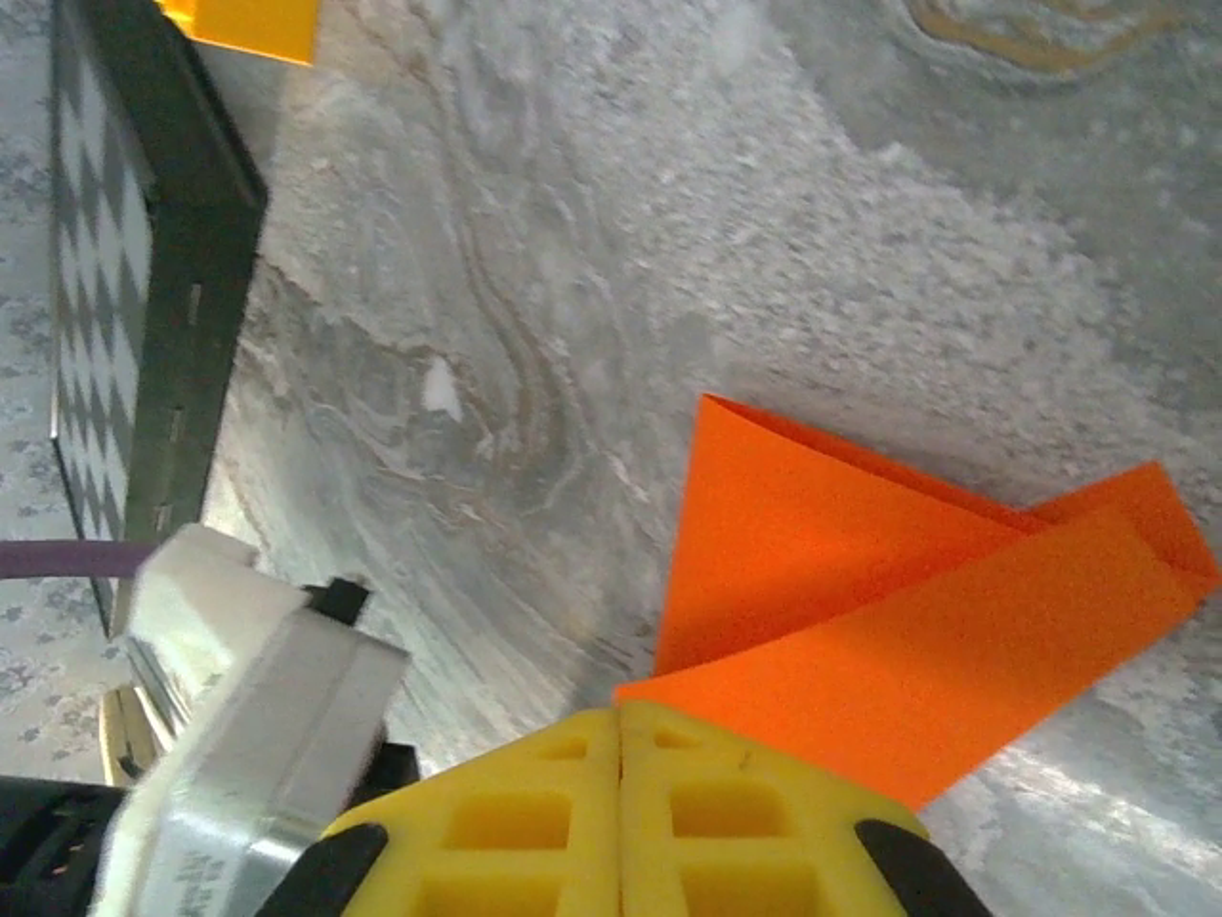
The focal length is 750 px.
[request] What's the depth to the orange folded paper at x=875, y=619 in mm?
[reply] 117
